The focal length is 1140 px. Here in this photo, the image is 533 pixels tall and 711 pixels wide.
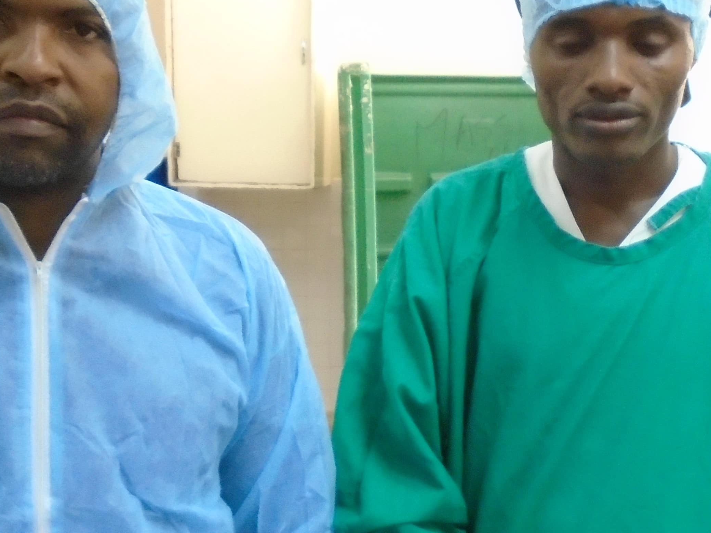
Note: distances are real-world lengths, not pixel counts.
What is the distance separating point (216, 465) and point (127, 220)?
0.78ft

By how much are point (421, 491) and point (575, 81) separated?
1.44 ft

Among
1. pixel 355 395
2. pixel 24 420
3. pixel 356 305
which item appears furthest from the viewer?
pixel 356 305

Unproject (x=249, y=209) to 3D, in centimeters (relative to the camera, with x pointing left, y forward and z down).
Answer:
(33, 379, -18)

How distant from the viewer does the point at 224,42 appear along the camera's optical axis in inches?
140

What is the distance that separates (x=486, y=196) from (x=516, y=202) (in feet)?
0.12

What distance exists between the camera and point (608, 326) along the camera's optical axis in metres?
1.11

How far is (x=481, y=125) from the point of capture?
3352 millimetres

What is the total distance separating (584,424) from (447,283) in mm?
207

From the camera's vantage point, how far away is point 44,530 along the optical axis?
98 centimetres

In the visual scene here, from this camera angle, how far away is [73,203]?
107 cm

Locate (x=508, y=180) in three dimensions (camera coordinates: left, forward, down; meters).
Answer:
(-0.17, 1.23, -0.09)

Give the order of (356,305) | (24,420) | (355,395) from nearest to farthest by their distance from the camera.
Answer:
1. (24,420)
2. (355,395)
3. (356,305)

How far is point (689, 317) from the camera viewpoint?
111 centimetres

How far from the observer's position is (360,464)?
1157mm

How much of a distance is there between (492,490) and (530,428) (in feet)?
0.24

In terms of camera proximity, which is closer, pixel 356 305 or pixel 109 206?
pixel 109 206

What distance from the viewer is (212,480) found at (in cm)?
105

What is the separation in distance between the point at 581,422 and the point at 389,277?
256 mm

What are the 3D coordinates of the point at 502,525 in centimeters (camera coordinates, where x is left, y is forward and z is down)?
(-15, 111, 26)

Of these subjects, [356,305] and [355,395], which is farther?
[356,305]

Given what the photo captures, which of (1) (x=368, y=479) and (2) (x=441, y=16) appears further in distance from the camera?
(2) (x=441, y=16)

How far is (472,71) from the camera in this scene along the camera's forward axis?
3495mm
